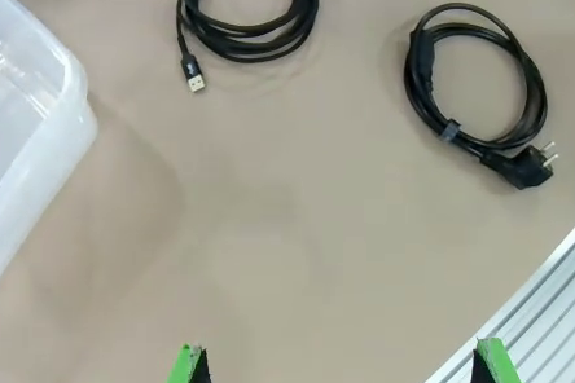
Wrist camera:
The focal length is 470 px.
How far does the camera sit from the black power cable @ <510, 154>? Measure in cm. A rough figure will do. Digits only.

43

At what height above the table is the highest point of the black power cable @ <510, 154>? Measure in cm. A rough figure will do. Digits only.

4

